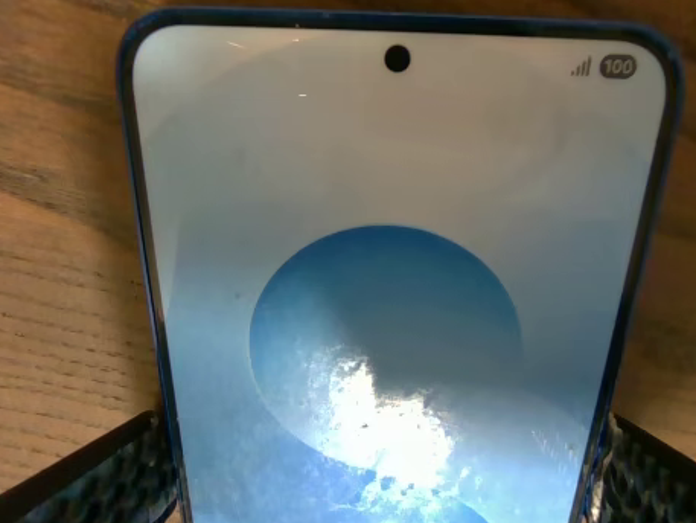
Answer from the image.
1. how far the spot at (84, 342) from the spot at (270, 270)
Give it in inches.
1.6 inches
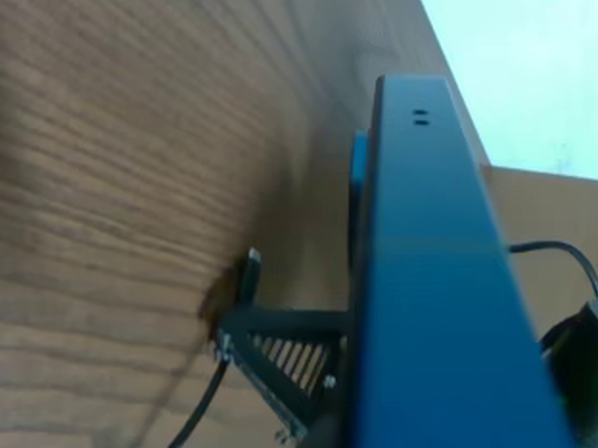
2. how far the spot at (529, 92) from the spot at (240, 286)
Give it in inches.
19.3 inches
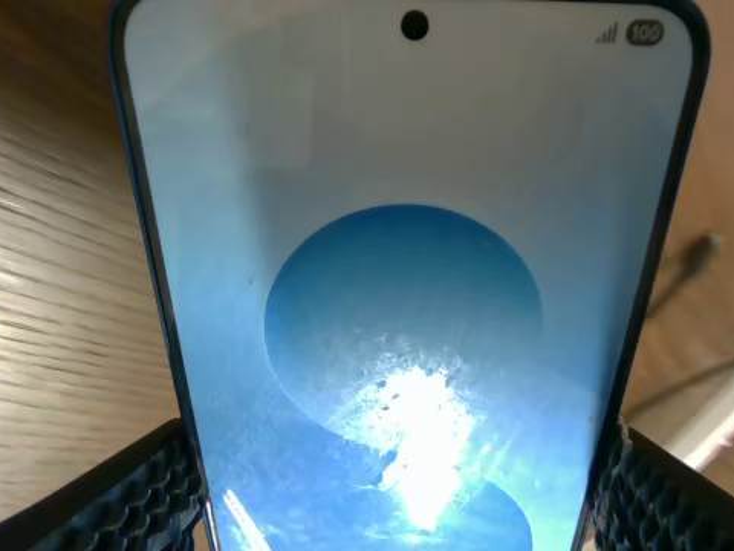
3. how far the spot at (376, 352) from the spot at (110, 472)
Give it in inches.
1.7 inches
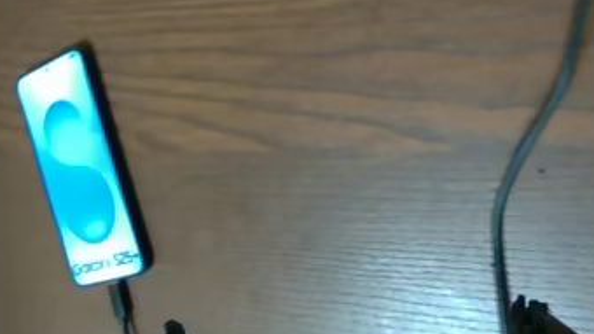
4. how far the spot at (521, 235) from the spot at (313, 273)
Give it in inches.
4.7 inches
